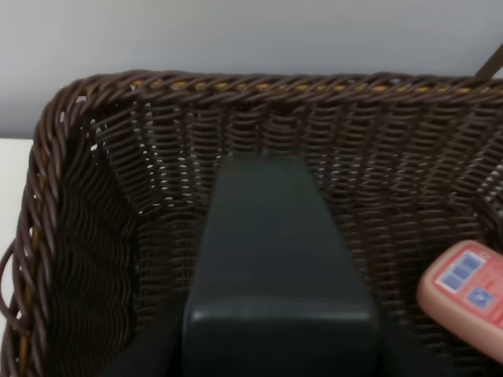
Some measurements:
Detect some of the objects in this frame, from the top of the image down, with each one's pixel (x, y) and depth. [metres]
- brown wicker basket: [123, 167], 0.260 m
- pink plastic bottle: [462, 290], 0.256 m

